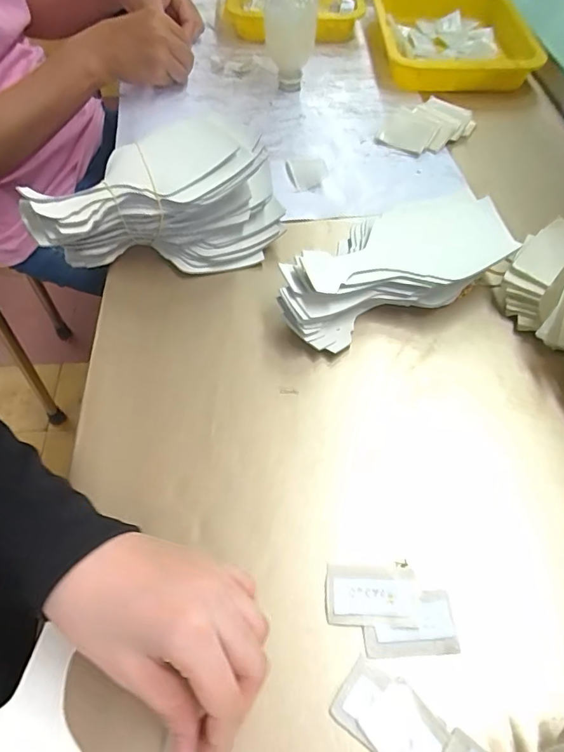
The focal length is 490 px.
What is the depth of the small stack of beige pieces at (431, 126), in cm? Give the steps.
Endpoints: (379, 143), (469, 110)
Physical span ≈ 11.1 cm
Span in the image = √((469 - 379)² + (143 - 110)²) = 96 px
Distance from the camera = focal length × physical span / span in the image = 490 × 11.1 / 96 = 56.7 cm
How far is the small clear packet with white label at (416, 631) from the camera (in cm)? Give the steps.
Endpoints: (362, 629), (456, 630)
Physical span ≈ 5.5 cm
Span in the image = √((456 - 362)² + (630 - 629)²) = 94 px
Distance from the camera = focal length × physical span / span in the image = 490 × 5.5 / 94 = 28.7 cm
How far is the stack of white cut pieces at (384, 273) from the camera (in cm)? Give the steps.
Endpoints: (282, 315), (501, 218)
Physical span ≈ 20.9 cm
Span in the image = √((501 - 282)² + (315 - 218)²) = 240 px
Distance from the camera = focal length × physical span / span in the image = 490 × 20.9 / 240 = 42.7 cm
